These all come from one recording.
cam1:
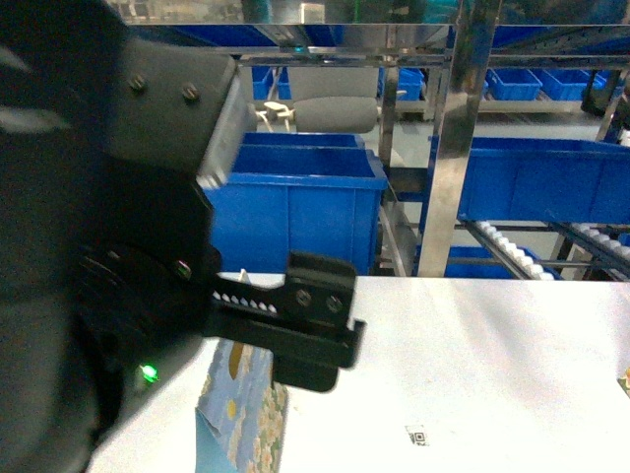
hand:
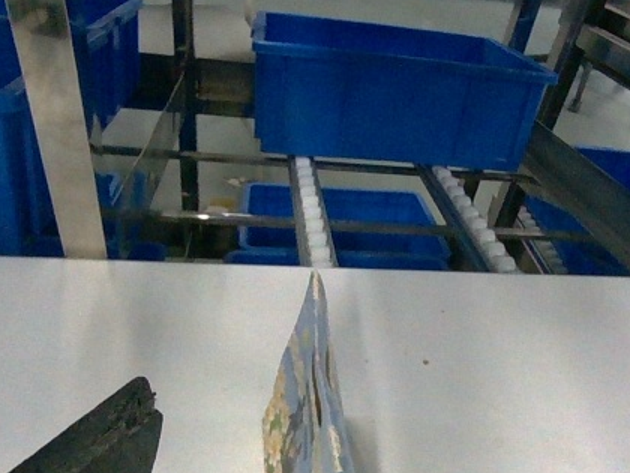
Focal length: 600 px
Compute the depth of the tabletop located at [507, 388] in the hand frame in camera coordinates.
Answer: Roughly 47.9 centimetres.
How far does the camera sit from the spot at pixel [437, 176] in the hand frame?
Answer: Roughly 96.5 centimetres.
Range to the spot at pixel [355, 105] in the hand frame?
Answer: Roughly 92.8 centimetres.
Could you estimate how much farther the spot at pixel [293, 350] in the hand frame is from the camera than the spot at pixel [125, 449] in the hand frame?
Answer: Roughly 29.1 centimetres.
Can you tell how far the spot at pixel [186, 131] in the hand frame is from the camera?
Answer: Roughly 122.4 centimetres.
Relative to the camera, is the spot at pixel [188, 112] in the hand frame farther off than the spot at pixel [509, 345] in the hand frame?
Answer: Yes.
